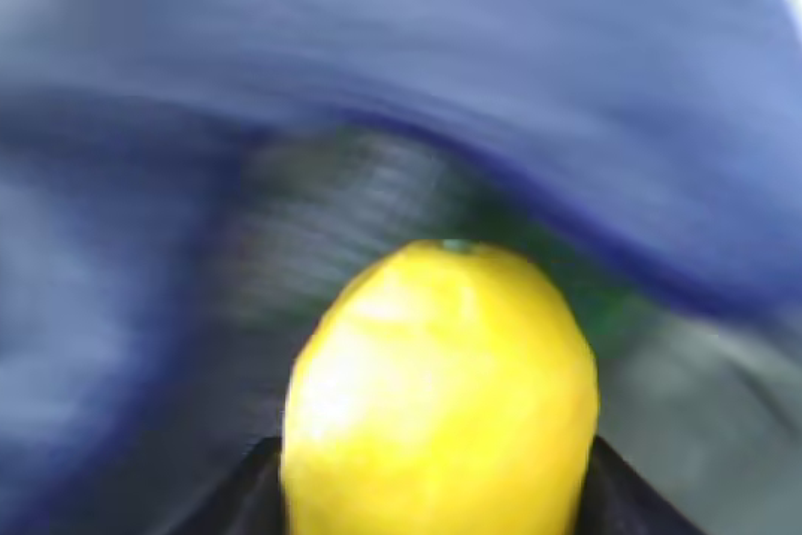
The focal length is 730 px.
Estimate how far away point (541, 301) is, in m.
0.106
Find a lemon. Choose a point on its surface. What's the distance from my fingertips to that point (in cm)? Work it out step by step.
Where the fingertips would meet: at (428, 485), depth ≈ 12.1 cm
Lemon: at (439, 422), depth ≈ 9.3 cm
Ahead = object depth − fingertip depth = 9.3 − 12.1 = -2.8 cm
Right of the fingertips ≈ 0.2 cm
Down from the fingertips ≈ -1.4 cm
Total distance = √(ahead² + right² + down²) = √((-2.8)² + 0.2² + (-1.4)²) = 3.1 cm
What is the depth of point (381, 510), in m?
0.095
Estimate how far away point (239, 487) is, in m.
0.097
